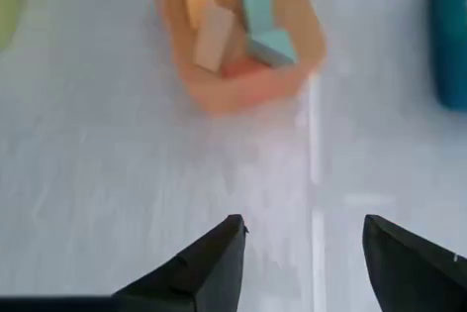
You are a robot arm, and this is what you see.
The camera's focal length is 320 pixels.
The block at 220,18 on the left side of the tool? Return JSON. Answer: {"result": true}
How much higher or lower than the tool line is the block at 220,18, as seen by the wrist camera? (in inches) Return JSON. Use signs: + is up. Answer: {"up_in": 3.6}
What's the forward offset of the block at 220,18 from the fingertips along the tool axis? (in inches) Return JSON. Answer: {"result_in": 9.3}
